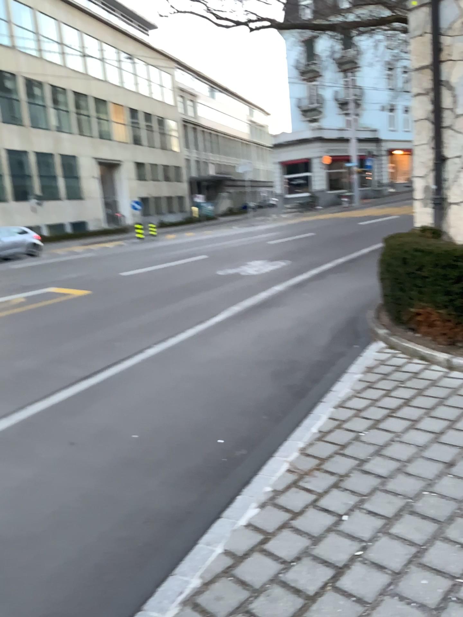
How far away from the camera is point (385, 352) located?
4.59 m

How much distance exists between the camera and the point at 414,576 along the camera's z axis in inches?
78.3

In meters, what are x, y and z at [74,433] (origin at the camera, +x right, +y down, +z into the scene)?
(-1.14, 0.97, 3.78)

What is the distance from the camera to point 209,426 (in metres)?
3.60

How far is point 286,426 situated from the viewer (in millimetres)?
3447

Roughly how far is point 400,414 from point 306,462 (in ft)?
2.65

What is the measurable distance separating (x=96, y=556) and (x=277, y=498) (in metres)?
0.91

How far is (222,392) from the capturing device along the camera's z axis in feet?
13.7

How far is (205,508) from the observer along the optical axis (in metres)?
2.63

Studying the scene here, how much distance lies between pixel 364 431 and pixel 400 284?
1861 millimetres

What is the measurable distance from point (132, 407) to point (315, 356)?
5.60ft

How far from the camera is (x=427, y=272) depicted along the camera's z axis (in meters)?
4.42

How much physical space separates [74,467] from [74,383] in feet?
6.01

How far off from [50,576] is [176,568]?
1.85 feet

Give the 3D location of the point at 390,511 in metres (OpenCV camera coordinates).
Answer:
(0.74, 0.97, 2.40)

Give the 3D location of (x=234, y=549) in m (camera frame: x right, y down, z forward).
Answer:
(0.02, 1.10, 2.30)

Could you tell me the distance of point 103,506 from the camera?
277 centimetres

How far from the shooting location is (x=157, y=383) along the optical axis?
465 cm
